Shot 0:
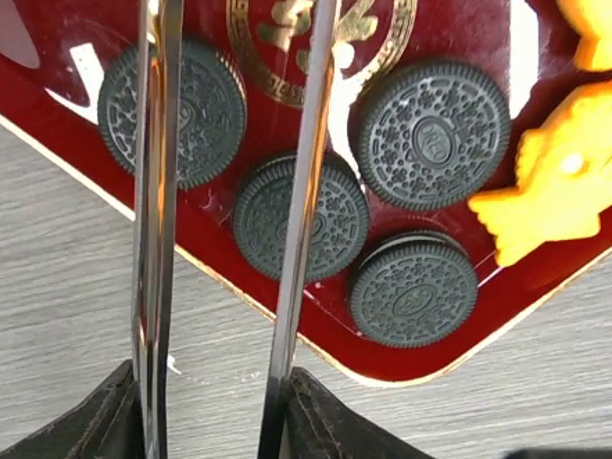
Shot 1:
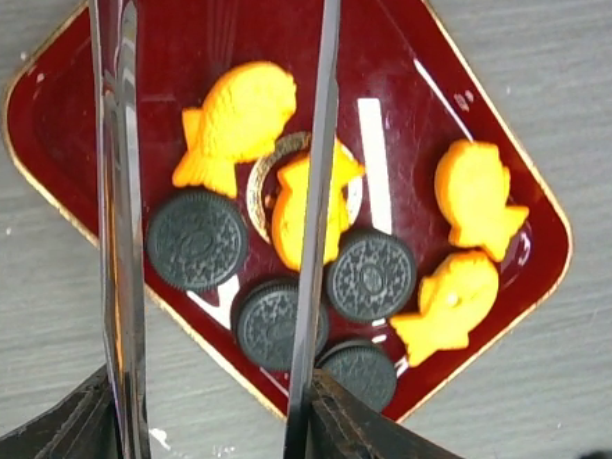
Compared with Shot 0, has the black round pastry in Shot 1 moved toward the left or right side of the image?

left

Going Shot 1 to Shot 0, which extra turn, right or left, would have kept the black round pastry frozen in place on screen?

right

